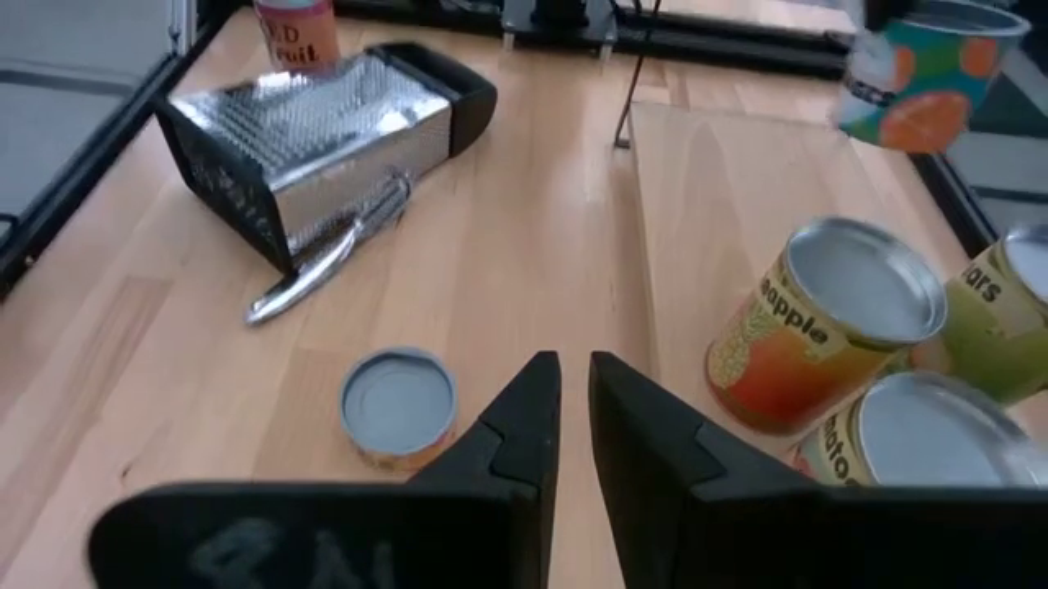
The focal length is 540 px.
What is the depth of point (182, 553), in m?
0.036
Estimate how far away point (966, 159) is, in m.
2.064
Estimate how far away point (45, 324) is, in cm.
32.8
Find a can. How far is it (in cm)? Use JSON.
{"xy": [845, 303], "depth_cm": 22.6}
